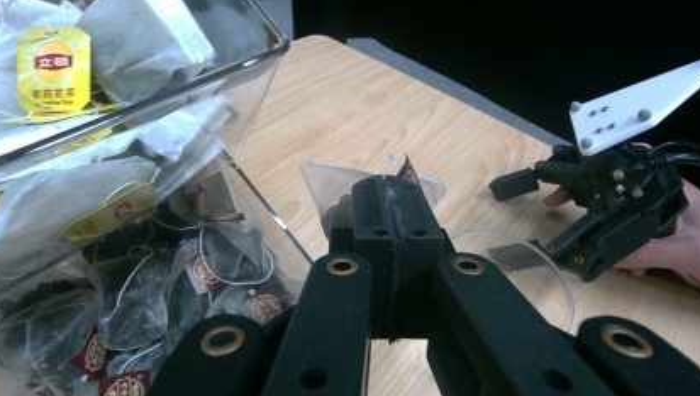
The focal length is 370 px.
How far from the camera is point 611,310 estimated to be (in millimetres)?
288

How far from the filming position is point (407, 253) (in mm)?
82

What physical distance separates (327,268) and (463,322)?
27 mm

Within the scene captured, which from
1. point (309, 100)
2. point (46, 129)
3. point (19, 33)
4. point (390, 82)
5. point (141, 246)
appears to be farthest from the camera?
point (390, 82)

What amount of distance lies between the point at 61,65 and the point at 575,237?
0.31m

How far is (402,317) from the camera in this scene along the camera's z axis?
0.282ft

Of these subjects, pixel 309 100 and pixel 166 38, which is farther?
pixel 309 100

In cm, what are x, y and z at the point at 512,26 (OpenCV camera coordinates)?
(43.5, -46.0, 97.4)

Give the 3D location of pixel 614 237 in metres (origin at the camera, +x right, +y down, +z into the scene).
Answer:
(0.179, 0.027, 0.248)

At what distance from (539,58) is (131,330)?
1.08 meters

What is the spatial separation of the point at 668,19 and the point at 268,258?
939 mm

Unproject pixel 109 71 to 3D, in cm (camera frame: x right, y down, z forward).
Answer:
(-9.4, -4.9, 14.1)

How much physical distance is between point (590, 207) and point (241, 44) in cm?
26.5

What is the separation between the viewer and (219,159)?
0.531 feet

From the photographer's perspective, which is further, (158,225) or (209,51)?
(158,225)

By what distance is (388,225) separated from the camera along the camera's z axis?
0.09 metres

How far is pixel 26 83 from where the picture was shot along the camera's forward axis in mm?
138

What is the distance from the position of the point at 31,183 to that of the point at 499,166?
1.279 feet

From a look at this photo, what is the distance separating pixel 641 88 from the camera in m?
0.24

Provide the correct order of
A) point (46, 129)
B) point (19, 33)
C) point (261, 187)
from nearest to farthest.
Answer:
point (46, 129) < point (19, 33) < point (261, 187)

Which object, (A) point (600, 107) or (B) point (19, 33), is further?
(A) point (600, 107)

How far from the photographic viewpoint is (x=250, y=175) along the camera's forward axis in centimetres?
35.6

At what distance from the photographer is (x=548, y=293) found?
11.56 inches
